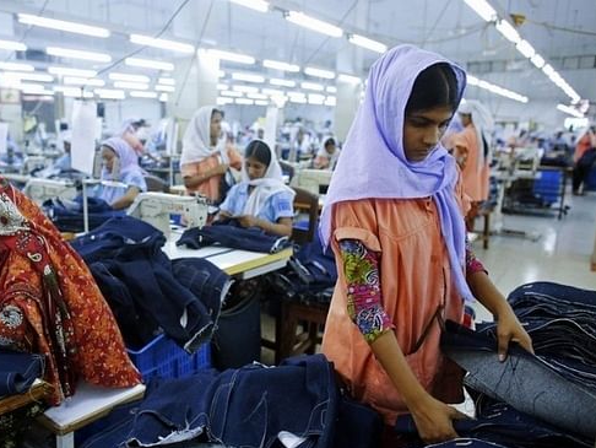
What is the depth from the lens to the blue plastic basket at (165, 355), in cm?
224.6
